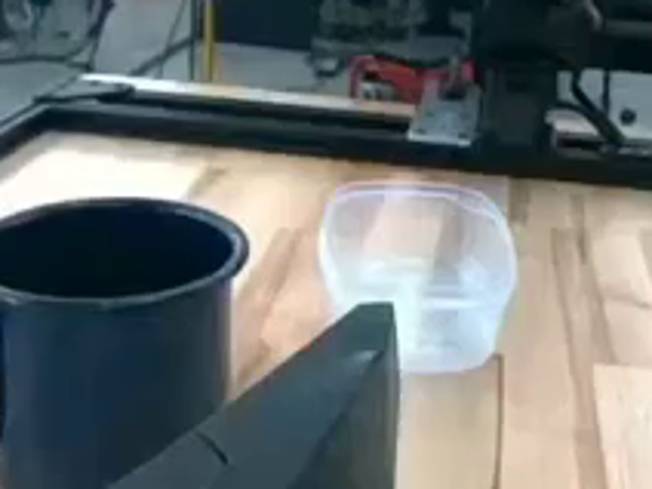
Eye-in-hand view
1. How far from point (35, 302) is point (266, 136) (m)?
0.374
2. Figure out whether point (481, 330) or point (112, 53) is nearer the camera.
point (481, 330)
3. Check whether point (59, 50) lies at a greater depth than point (35, 302).
Yep.
4. Pick the farther one: point (459, 259) or point (266, 136).
point (266, 136)
5. Can you tell how far point (564, 281) is from the camera (m)?
0.519
